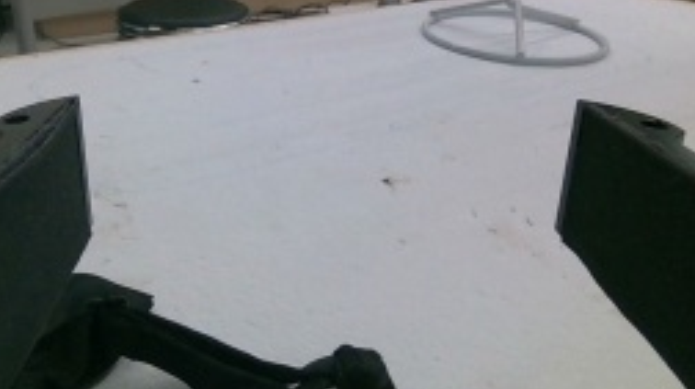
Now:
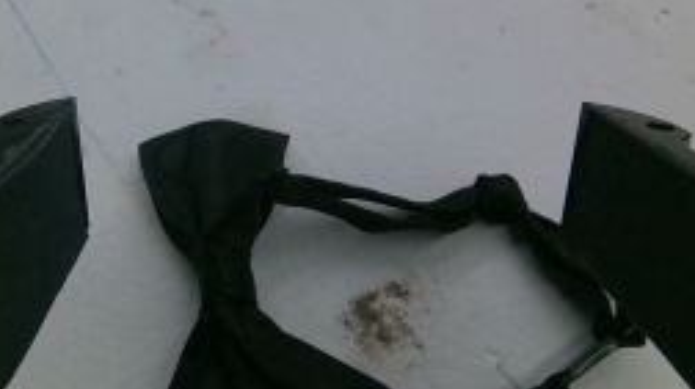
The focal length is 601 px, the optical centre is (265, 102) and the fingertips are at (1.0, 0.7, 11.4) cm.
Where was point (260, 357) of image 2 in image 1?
out of view
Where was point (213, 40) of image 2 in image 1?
[117, 224]
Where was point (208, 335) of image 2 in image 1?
out of view
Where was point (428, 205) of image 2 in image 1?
[278, 367]
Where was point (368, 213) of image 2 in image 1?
[210, 373]
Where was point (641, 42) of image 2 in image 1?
[542, 263]
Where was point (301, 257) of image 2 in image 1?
out of view
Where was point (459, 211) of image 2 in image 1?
[309, 373]
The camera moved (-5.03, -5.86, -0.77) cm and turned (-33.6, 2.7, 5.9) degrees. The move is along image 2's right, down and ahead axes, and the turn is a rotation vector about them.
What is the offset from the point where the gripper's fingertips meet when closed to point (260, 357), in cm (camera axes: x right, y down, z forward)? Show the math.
In image 1: out of view, so can't triangulate
Estimated depth ≈ 15.4 cm
Right of the camera = (x − centre x) × depth / focal length = (260 − 265) × 15.4 / 601 = -0.1 cm
Down from the camera = (y − centre y) × depth / focal length = (357 − 102) × 15.4 / 601 = 6.5 cm
Offset = (right, down, depth) − fingertips = (-0.1, 6.5, 15.4) − (1.0, 0.7, 11.4) = (-1.1, 5.8, 4.0) cm
Between the fingers? no
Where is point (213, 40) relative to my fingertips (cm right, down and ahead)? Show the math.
In image 1: (117, 224)
Lens distortion: small
Corrected for the turn = (117, 224) rotated by (33.6, -2.7, -5.9) degrees = (72, -124)
Disparity in y = -124 − 40 = -164 px
Pixels from centre = -124 − 102 = -226 px
Depth = (focal length × move down − pixels from centre × move ahead) / disparity = (601 × (-5.86) − (-226) × (-0.77)) / (-164) = (-3521.86 − 174.02) / (-164) = -3695.88 / (-164) = 22.5 cm
Right of the camera = (x − centre x) × depth / focal length = (213 − 265) × 22.5 / 601 = -1.9 cm
Down from the camera = (y − centre y) × depth / focal length = (40 − 102) × 22.5 / 601 = -2.3 cm
Offset = (right, down, depth) − fingertips = (-1.9, -2.3, 22.5) − (1.0, 0.7, 11.4) = (-2.9, -3.0, 11.1) cm
Between the fingers? no
